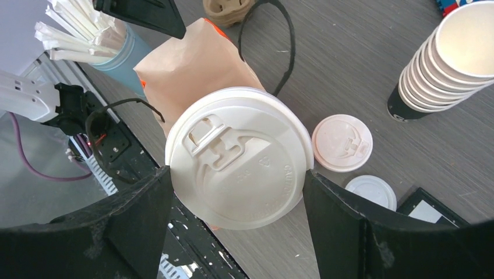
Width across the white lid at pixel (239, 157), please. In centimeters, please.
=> 8.2 cm.
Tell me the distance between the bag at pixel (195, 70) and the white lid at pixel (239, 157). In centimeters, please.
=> 18.3 cm.
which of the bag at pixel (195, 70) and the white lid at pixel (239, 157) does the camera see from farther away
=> The bag.
